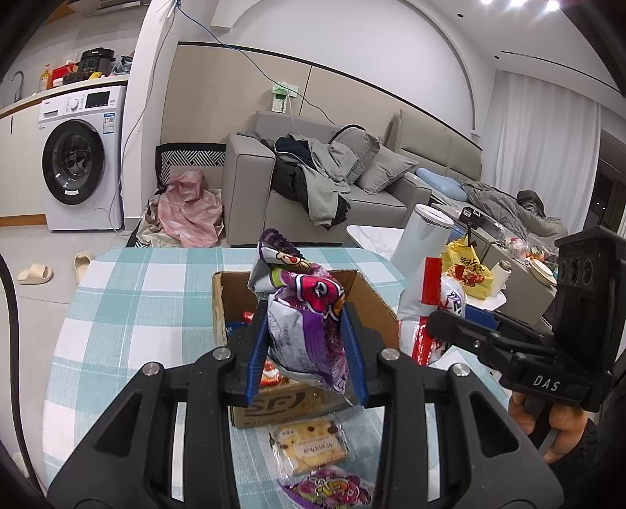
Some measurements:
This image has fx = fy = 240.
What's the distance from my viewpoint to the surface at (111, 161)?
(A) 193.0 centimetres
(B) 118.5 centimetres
B

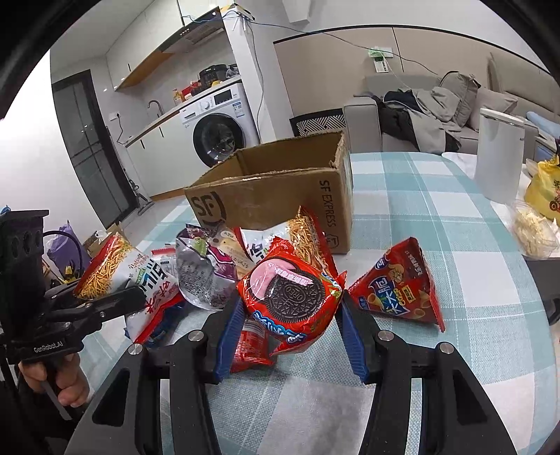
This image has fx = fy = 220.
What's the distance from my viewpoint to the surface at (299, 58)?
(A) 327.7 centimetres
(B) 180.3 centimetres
B

